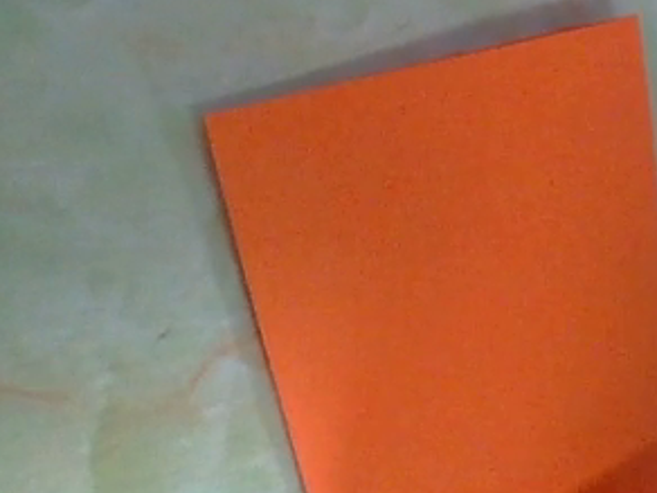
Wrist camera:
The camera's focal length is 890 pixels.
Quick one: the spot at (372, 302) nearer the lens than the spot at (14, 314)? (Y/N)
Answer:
N
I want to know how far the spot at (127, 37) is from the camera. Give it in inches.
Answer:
About 5.1 inches from the camera.
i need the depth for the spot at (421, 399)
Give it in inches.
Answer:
6.3 inches from the camera.
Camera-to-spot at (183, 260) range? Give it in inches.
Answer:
5.3 inches from the camera.
